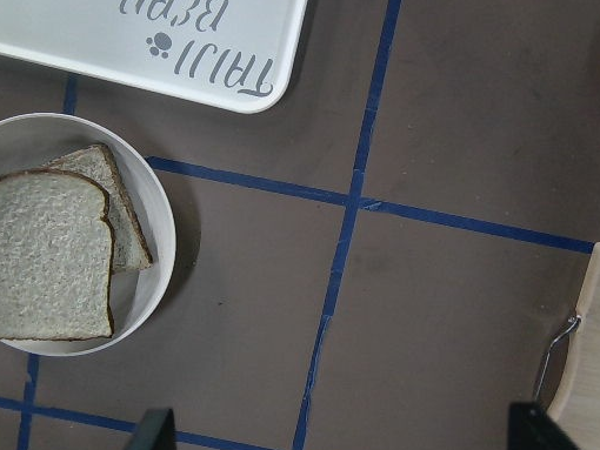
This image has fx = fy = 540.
The spot at (x=79, y=281) is at a depth of 43.6 cm.
In the real scene, the spot at (x=142, y=279) and the spot at (x=79, y=281) are separated by 5.3 cm, point to point.
The spot at (x=221, y=370) appears at a camera distance of 48.4 cm.
The spot at (x=280, y=313) lies at roughly 47.5 cm from the camera.
In this image, the depth of the spot at (x=515, y=190) is roughly 45.4 cm.
Measured point to point, the spot at (x=221, y=370) and the spot at (x=554, y=79) are 37.4 cm apart.
The 3D distance between the spot at (x=6, y=255) and the spot at (x=280, y=313) comes to 22.3 cm.
From the look of it, the spot at (x=554, y=79) is 44.0 cm from the camera.
